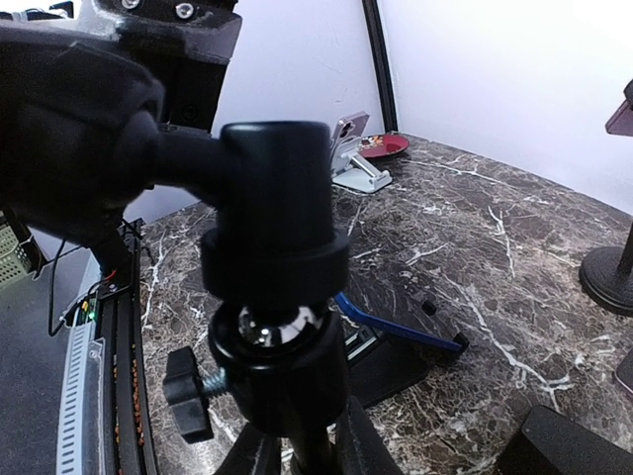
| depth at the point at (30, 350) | 398 mm. |
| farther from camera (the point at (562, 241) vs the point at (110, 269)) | The point at (110, 269). |
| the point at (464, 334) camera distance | 300 mm. |
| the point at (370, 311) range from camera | 360 mm. |
